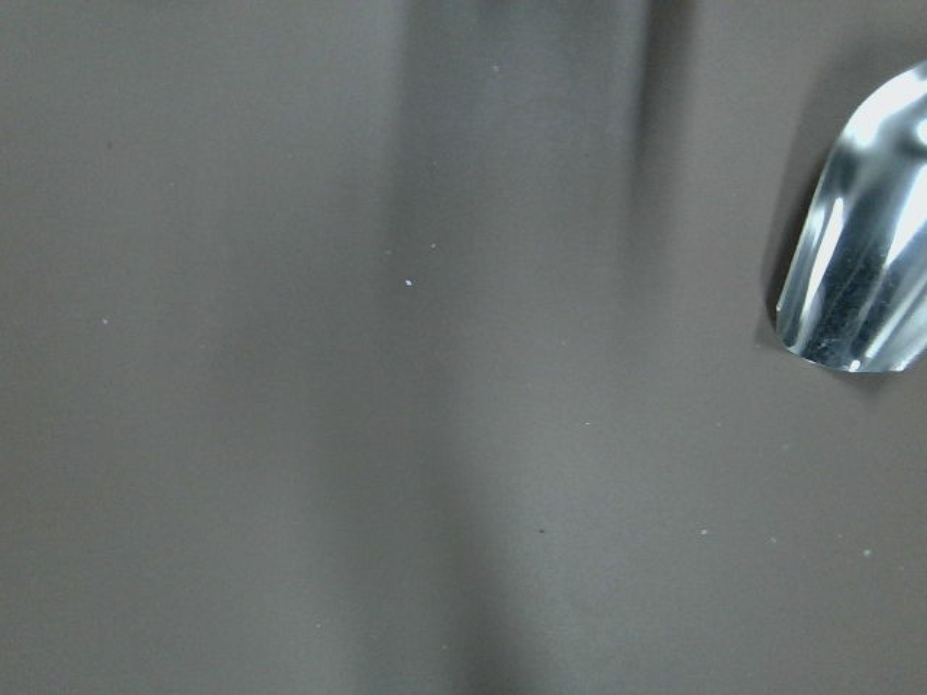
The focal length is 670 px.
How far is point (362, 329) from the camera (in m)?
0.354
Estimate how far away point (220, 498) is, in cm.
36.2
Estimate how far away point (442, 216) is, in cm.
34.9
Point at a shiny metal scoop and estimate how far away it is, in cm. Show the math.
Location: (850, 310)
Edges: (851, 116), (851, 371)
Apparent size = 371 - 116 = 255 px
Physical size ~ 12.1 cm
Distance from the camera = focal length * physical size / apparent size = 670 * 12.1 / 255 = 31.8 cm
